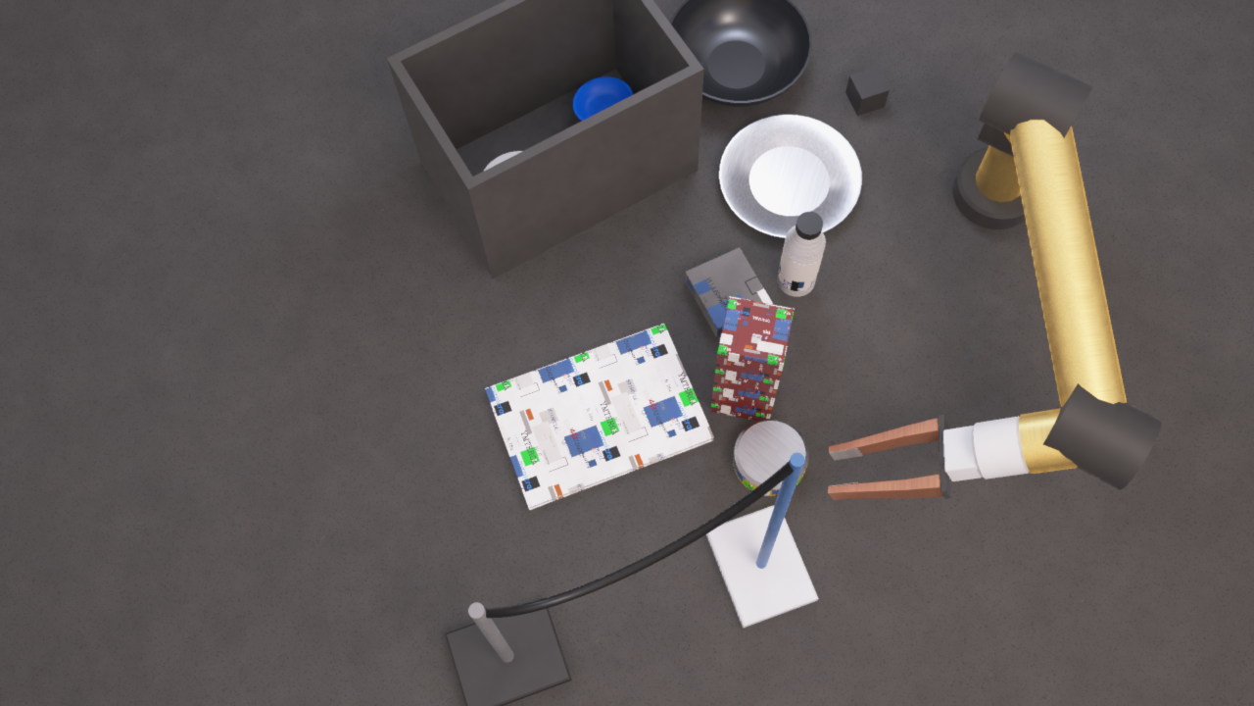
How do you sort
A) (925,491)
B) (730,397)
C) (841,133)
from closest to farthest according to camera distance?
1. (925,491)
2. (730,397)
3. (841,133)

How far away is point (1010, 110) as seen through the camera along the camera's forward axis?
4.146 feet

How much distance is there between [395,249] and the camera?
5.140 feet

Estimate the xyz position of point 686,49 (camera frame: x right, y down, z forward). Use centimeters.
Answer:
(6.7, -34.4, 140.9)

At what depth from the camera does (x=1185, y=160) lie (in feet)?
5.225

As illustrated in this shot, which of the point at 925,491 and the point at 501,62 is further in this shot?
the point at 501,62

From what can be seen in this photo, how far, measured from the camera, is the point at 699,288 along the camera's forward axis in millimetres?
1507

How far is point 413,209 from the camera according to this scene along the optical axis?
62.53 inches

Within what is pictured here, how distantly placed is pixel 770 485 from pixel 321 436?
62.8 cm

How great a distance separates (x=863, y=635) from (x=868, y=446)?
21.3 cm

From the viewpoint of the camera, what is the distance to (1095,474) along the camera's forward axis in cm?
121.1

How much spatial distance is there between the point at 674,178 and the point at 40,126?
33.24 inches

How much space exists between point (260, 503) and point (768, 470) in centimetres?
58.9

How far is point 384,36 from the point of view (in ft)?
5.553

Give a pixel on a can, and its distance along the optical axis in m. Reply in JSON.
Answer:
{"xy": [766, 452], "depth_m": 1.417}

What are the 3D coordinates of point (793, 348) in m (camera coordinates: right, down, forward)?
(0.201, -0.005, 1.504)

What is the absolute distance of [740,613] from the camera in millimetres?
1368

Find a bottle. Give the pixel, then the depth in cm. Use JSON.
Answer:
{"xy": [801, 255], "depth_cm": 143.3}

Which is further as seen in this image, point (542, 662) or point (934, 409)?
point (934, 409)
